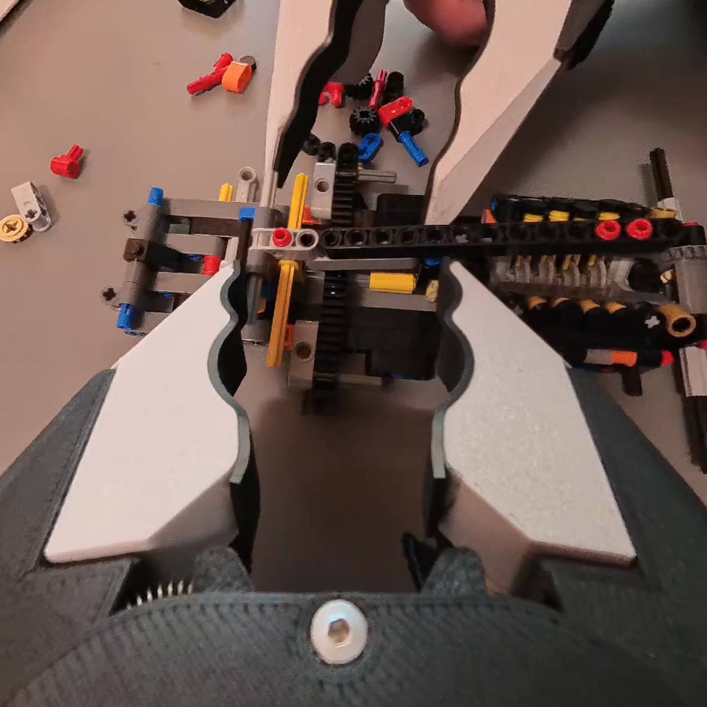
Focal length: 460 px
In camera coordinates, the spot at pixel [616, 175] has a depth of 0.194 meters.
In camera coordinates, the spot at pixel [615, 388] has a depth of 0.168 meters.
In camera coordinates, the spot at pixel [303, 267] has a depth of 0.159 meters.
